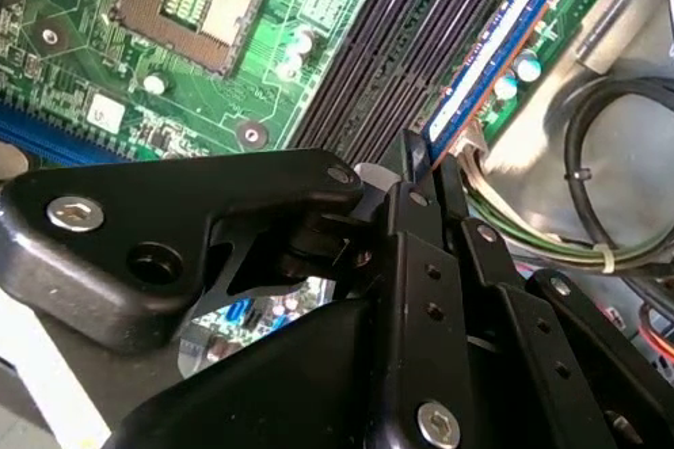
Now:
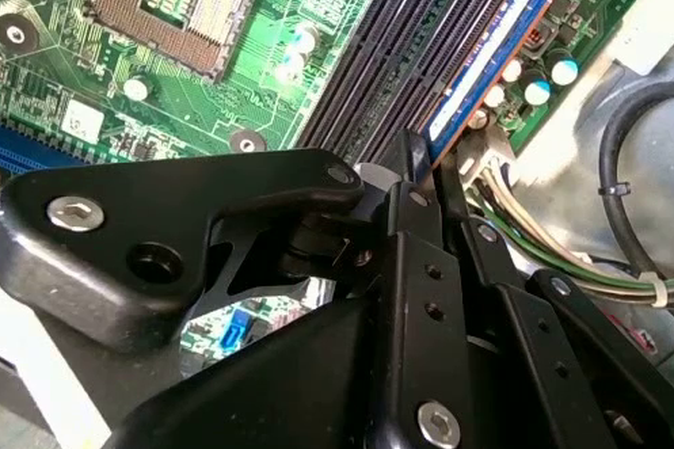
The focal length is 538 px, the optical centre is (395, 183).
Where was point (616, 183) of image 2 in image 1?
[579, 169]
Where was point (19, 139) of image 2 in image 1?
[49, 128]
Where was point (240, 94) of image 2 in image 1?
[246, 89]
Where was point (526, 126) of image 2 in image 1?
[499, 119]
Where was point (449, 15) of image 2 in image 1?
[428, 20]
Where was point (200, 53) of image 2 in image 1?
[211, 53]
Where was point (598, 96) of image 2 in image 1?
[564, 93]
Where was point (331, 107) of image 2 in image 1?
[325, 101]
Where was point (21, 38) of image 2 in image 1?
[54, 40]
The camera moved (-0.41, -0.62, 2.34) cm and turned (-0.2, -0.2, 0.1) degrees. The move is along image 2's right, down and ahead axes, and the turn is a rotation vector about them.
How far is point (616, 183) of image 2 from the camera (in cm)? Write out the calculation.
Same point in image 1: (579, 169)
Lens distortion: small
Corrected for the turn = (579, 169) rotated by (0.2, 0.2, -0.1) degrees = (581, 167)
Parallax in x = 581 - 616 = -35 px
Pixels from centre = 581 - 395 = 186 px
Depth = (focal length * move right - pixels from centre * move ahead) / parallax = (538 * (-0.41) - 186 * 2.34) / (-35) = (-220.58 - 435.24) / (-35) = -655.82 / (-35) = 18.7 cm
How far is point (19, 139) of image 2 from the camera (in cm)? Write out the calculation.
Same point in image 1: (49, 128)
Lens distortion: small
Corrected for the turn = (49, 128) rotated by (0.2, 0.2, -0.1) degrees = (51, 127)
Parallax in x = 51 - 19 = 32 px
Pixels from centre = 51 - 395 = -344 px
Depth = (focal length * move right - pixels from centre * move ahead) / parallax = (538 * (-0.41) - (-344) * 2.34) / 32 = (-220.58 - (-804.96)) / 32 = 584.38 / 32 = 18.3 cm
